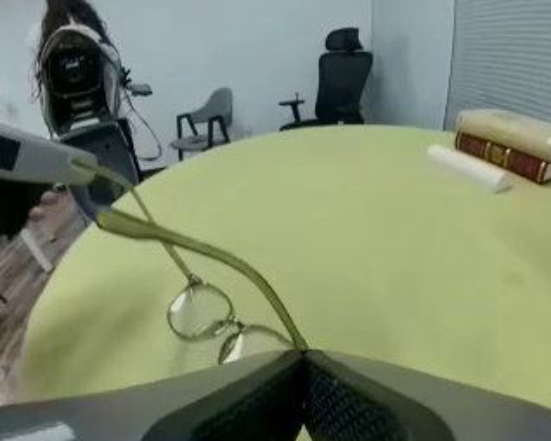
Question: I'd like the distance from the camera to the book @ (x=513, y=139). Report lengths in metres.
Answer: The estimated depth of the book @ (x=513, y=139) from the camera is 0.370 meters.

Question: Am I right that the lenses @ (x=205, y=312) is closer to the camera than the spot at (x=182, y=165), or not?
Answer: yes

Question: quick q: the spot at (x=269, y=282) farther from cam than the spot at (x=388, y=319)?
Answer: yes

Question: Of the spot at (x=388, y=187) and the spot at (x=293, y=262), which lies nearer to the camera?
Answer: Of the spot at (x=388, y=187) and the spot at (x=293, y=262), the shallower in depth is the spot at (x=293, y=262).

Question: Say the depth of the spot at (x=347, y=120). Report lengths in metres.
Answer: From where the picture was taken, the spot at (x=347, y=120) is about 1.902 meters away.

Question: Tell me how far into the scene the spot at (x=174, y=199) sits, measured from the camera. Report lengths in metres.
Answer: By my estimate, the spot at (x=174, y=199) is 0.421 meters from the camera.

Question: Calculate the distance from the book @ (x=513, y=139) to the lenses @ (x=205, y=312). Report lengths in metres.
Answer: Going straight from the book @ (x=513, y=139) to the lenses @ (x=205, y=312) covers 0.584 meters.

